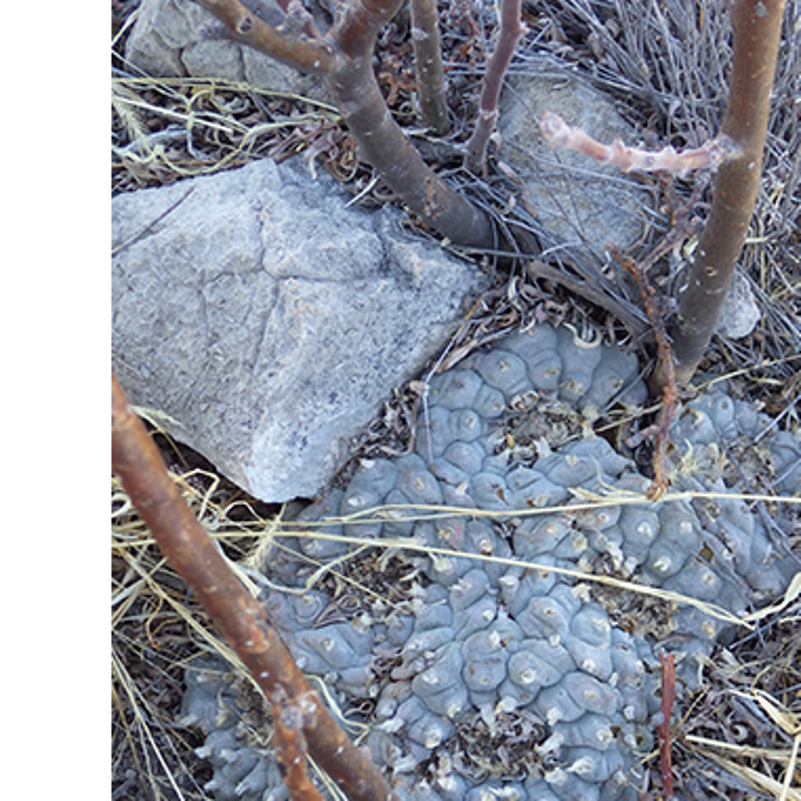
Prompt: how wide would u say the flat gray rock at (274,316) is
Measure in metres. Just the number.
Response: 0.127

